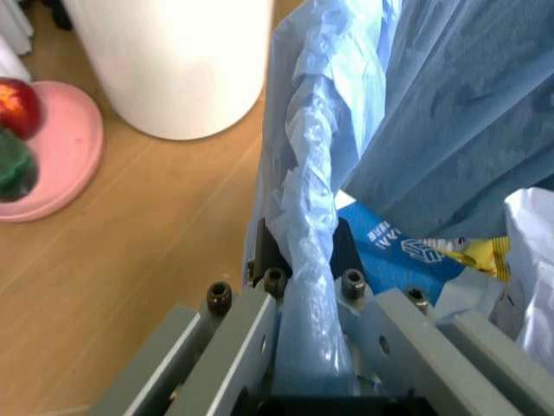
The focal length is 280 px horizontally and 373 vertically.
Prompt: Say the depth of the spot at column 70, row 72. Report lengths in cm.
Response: 55.0

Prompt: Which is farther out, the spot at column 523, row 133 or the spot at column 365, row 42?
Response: spot at column 523, row 133

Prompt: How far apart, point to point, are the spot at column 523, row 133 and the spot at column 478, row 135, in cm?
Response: 2.3

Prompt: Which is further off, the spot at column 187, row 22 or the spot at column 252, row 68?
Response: spot at column 252, row 68

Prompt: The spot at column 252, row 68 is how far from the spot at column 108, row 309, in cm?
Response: 35.9

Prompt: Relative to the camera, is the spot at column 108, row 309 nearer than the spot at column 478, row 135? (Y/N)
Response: N

